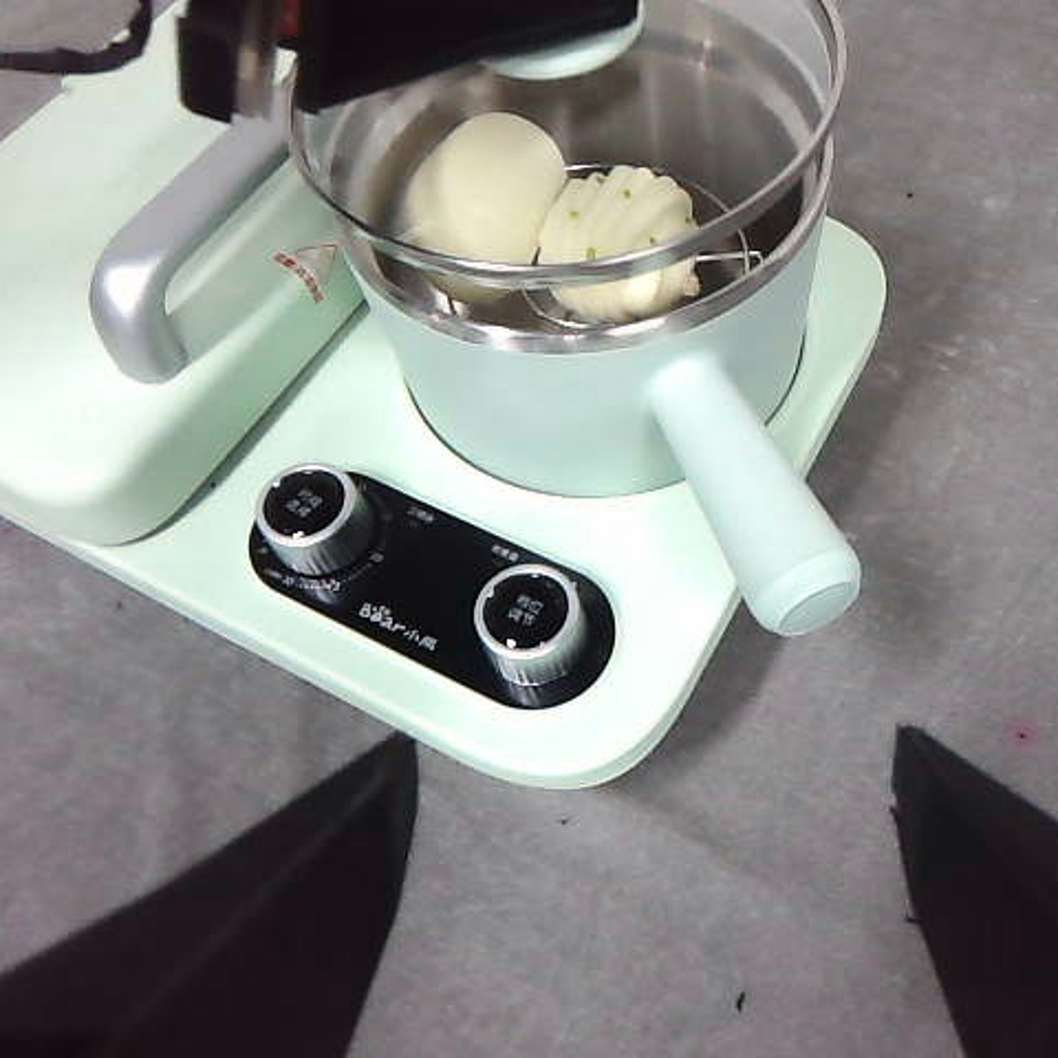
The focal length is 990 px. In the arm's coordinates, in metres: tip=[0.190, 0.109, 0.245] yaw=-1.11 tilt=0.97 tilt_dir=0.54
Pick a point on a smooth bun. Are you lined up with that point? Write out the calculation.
Smooth bun: pixel (479, 188)
Where the gripper would land if lowered vertically: (725, 1032)
Offset right in the image ≈ -0.068 m
Offset up in the image ≈ 0.230 m
Image right, in the arm's axes = (cos(yaw), sin(yaw)) = (cos(-1.11), sin(-1.11)) = (0.445, -0.896)
Image up, in the arm's axes = (-sin(yaw), cos(yaw)) = (0.896, 0.445)
Move = offset right * image right + offset up * image up = -0.068 * (0.445, -0.896) + 0.230 * (0.896, 0.445) = (0.176, 0.163) m
Goal = tip + move = (0.190, 0.109) + (0.176, 0.163) = (0.366, 0.272) m
Distance to move = sqrt(0.176^2 + 0.163^2) = 0.240 m
Lined up (within 0.02 m)? 0.240 >= 0.02, so no
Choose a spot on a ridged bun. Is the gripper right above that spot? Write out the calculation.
Ridged bun: pixel (629, 221)
Where the gripper would land if lowered vertically: (725, 1032)
Offset right in the image ≈ -0.019 m
Offset up in the image ≈ 0.219 m
Image right, in the arm's axes = (cos(yaw), sin(yaw)) = (cos(-1.11), sin(-1.11)) = (0.445, -0.896)
Image up, in the arm's axes = (-sin(yaw), cos(yaw)) = (0.896, 0.445)
Move = offset right * image right + offset up * image up = -0.019 * (0.445, -0.896) + 0.219 * (0.896, 0.445) = (0.188, 0.114) m
Goal = tip + move = (0.190, 0.109) + (0.188, 0.114) = (0.378, 0.223) m
Distance to move = sqrt(0.188^2 + 0.114^2) = 0.220 m
Lined up (within 0.02 m)? 0.220 >= 0.02, so no
